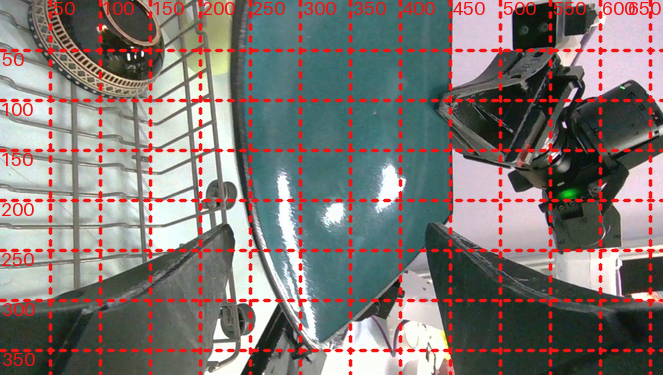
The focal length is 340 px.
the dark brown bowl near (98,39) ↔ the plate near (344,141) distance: 0.27 m.
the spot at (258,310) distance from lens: 0.46 m.
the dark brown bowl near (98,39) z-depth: 0.29 m.
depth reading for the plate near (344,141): 0.16 m.
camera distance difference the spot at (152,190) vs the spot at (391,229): 0.15 m.
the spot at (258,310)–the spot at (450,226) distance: 0.50 m.
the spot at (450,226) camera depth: 0.78 m.
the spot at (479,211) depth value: 0.75 m.
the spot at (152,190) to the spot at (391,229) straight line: 0.28 m.
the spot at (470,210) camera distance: 0.75 m.
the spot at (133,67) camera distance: 0.32 m.
